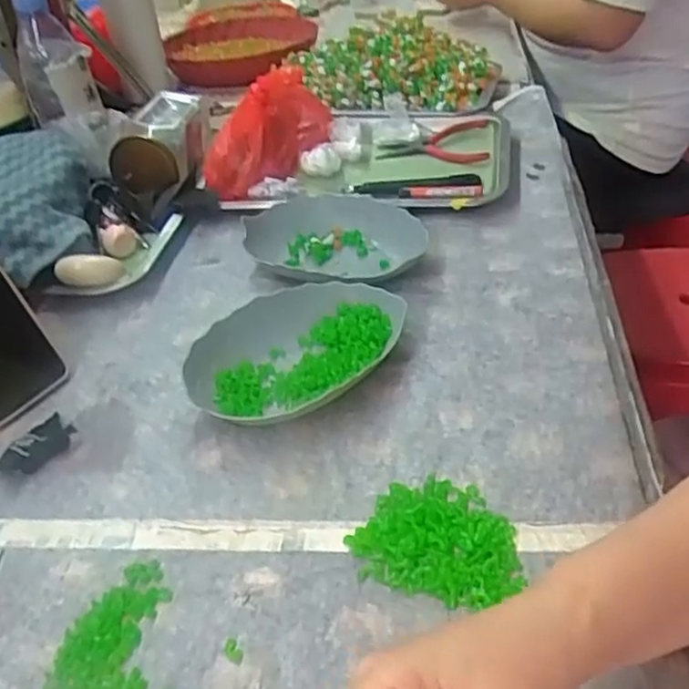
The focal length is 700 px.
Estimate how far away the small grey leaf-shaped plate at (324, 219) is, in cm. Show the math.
Opposite edges: (244, 234), (428, 240)
True span across the line of sight ~ 16.5 cm
Span in pixels = sqrt((428 - 244)**2 + (240 - 234)**2) = 184 px
Distance from the camera = focal length * true span / span in pixels = 700 * 16.5 / 184 = 62.8 cm
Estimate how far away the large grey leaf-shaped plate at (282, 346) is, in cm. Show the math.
Opposite edges: (183, 381), (405, 318)
True span across the line of sight ~ 16.9 cm
Span in pixels = sqrt((405 - 183)**2 + (381 - 318)**2) = 231 px
Distance from the camera = focal length * true span / span in pixels = 700 * 16.9 / 231 = 51.2 cm
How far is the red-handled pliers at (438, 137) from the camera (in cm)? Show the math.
Opposite edges: (375, 157), (489, 120)
True span across the line of sight ~ 13.2 cm
Span in pixels = sqrt((489 - 375)**2 + (157 - 120)**2) = 120 px
Distance from the camera = focal length * true span / span in pixels = 700 * 13.2 / 120 = 77.0 cm
